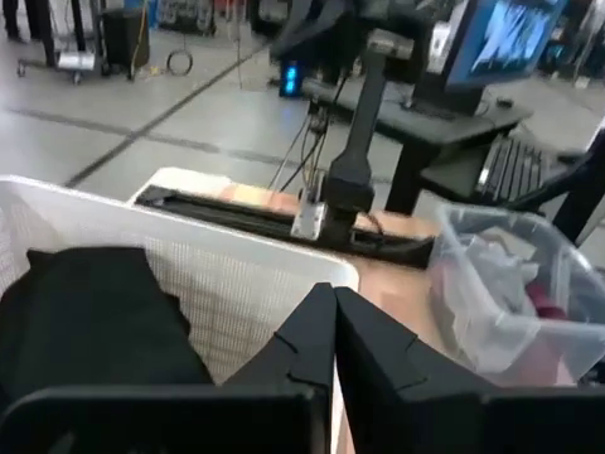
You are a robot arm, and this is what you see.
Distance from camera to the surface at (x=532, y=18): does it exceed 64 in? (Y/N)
N

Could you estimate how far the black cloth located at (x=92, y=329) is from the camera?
0.380 m

